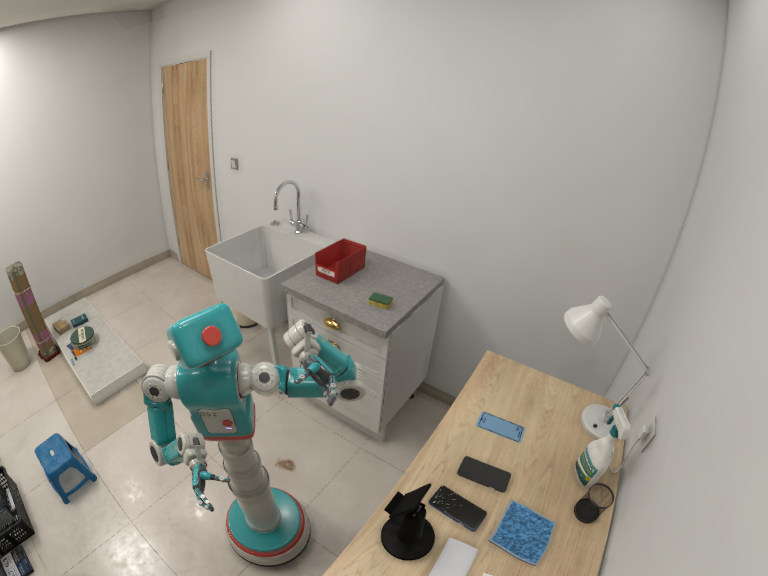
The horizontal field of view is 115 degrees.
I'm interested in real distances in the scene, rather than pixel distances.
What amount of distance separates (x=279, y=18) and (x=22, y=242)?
2778 millimetres

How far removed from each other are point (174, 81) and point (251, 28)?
3.688ft

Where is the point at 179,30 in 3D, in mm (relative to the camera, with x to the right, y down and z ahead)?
(-1666, -2097, 2301)

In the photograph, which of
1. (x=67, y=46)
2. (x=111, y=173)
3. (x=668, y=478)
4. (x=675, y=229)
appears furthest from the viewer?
(x=111, y=173)

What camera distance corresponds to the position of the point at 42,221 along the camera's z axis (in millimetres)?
2333

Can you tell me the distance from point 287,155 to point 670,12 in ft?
7.108

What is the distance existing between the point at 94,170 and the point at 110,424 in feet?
7.386

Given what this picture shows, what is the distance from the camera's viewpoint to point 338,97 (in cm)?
186.1

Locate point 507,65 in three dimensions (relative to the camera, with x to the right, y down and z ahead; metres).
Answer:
(0.518, -0.933, 1.358)

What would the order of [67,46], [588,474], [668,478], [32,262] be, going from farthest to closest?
[32,262]
[67,46]
[588,474]
[668,478]

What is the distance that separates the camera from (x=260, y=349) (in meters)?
2.645

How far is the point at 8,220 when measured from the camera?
203.4 cm

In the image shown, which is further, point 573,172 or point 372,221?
point 372,221

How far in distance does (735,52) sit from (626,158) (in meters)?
0.647

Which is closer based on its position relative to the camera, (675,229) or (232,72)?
(675,229)

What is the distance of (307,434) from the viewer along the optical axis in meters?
2.059

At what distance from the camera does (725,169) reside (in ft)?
2.700

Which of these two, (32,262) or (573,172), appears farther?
(32,262)

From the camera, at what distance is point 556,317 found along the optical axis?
1715mm

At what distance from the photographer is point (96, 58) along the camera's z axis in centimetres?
219.5

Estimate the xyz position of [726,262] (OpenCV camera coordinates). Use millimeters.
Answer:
(906, -67, 722)

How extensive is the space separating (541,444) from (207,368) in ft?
3.287

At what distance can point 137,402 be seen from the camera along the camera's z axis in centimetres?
205.0
